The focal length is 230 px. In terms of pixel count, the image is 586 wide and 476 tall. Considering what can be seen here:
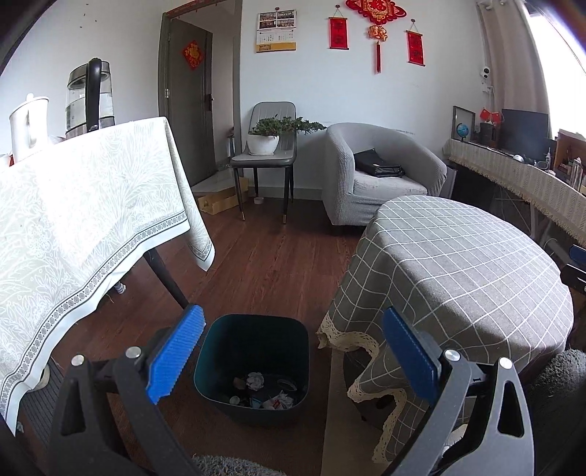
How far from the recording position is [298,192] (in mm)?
1849

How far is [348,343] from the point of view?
1.219ft

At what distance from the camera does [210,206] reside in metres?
1.622

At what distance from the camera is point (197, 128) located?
7.316 feet

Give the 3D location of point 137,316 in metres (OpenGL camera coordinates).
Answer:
(-0.666, -0.323, -0.771)

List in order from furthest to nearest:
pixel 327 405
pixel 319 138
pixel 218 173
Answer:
pixel 218 173, pixel 319 138, pixel 327 405

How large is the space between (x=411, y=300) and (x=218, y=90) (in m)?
3.009

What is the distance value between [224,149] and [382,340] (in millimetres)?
3050

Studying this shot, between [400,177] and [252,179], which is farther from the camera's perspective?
[252,179]

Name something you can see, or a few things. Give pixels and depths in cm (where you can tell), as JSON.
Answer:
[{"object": "sideboard", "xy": [520, 183]}, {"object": "potted plant", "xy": [271, 143], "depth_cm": 138.8}, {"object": "grey armchair", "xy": [381, 188], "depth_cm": 112.4}, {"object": "white patterned cloth", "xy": [84, 220]}, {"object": "dark teal bin", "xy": [253, 363], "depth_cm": 58.7}, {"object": "kettle", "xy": [88, 95]}]

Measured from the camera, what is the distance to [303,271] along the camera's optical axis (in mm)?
1080

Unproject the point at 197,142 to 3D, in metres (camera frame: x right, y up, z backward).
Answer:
(-1.105, 1.175, -2.299)

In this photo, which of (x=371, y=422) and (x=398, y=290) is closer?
(x=398, y=290)

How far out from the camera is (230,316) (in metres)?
0.487

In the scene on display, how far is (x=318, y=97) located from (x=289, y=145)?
46.4cm

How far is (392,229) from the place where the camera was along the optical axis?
34.2 cm

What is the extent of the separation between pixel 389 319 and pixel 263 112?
1768 millimetres

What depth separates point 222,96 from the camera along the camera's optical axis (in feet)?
7.529
